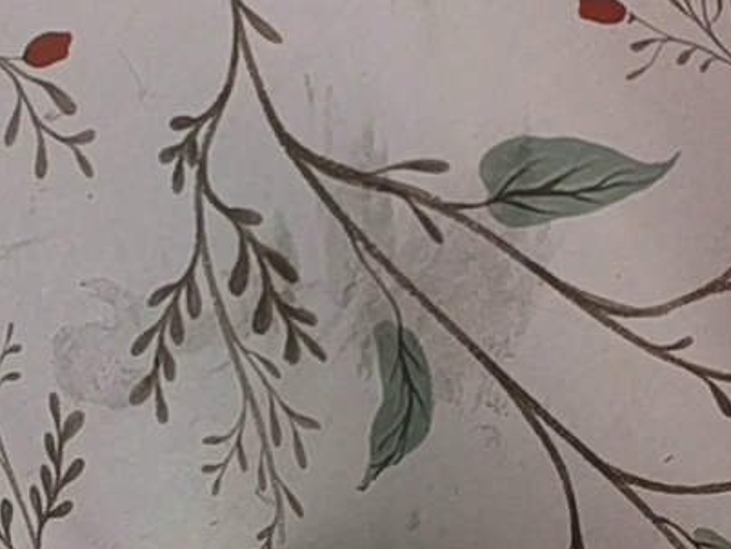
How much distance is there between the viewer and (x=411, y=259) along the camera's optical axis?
9.5 centimetres

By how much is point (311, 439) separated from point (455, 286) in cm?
3.3

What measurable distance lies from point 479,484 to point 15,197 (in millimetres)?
98

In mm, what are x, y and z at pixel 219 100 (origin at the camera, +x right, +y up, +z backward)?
(-24, 29, -99)

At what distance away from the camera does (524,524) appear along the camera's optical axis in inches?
3.64

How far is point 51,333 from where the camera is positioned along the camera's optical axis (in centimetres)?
10.2

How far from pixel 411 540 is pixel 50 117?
9.9 cm

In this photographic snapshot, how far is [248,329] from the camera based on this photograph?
0.098m

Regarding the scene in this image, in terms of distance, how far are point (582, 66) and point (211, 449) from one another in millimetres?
88

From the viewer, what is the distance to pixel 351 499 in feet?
0.314

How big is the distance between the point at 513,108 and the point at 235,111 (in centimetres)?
4.5

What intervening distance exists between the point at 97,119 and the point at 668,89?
0.098 metres

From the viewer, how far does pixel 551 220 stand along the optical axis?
0.305ft

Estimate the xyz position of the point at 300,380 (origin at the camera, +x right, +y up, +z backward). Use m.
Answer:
(-0.010, -0.017, -0.097)

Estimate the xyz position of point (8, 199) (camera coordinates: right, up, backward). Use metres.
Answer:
(-0.068, 0.015, -0.104)

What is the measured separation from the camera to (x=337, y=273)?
9.7 cm

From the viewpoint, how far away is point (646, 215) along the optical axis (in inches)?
3.58

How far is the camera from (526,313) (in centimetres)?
9.3
